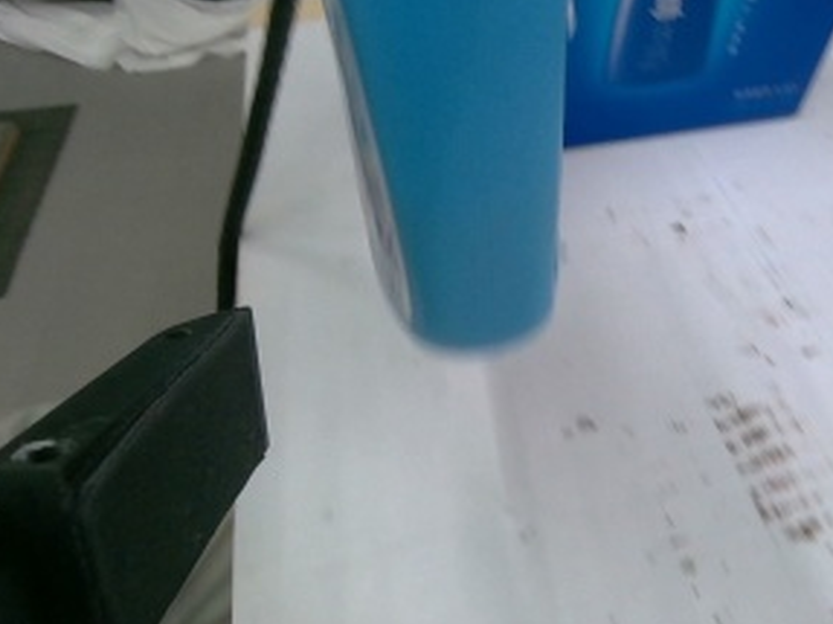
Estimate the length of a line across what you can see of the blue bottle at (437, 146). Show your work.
Real size ≈ 3.6 cm
Edge pixels: (358, 146), (561, 146)
Size in pixels = 561 − 358 = 203 px
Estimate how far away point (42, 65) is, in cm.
160.7
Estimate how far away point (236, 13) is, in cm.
156.3
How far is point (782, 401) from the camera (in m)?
0.307
